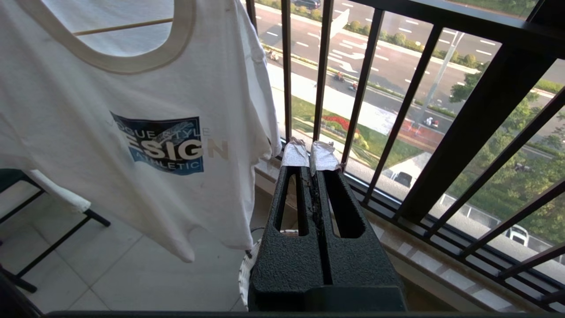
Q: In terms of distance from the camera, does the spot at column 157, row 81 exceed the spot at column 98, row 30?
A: Yep.
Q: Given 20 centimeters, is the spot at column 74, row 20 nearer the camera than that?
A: Nope.
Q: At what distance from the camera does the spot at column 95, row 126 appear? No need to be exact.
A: 44 centimeters.
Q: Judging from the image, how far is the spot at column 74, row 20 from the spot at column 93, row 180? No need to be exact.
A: 27 centimeters.
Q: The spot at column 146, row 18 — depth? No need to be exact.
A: 36 centimeters.
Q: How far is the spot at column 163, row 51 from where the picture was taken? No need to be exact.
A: 38 centimeters.
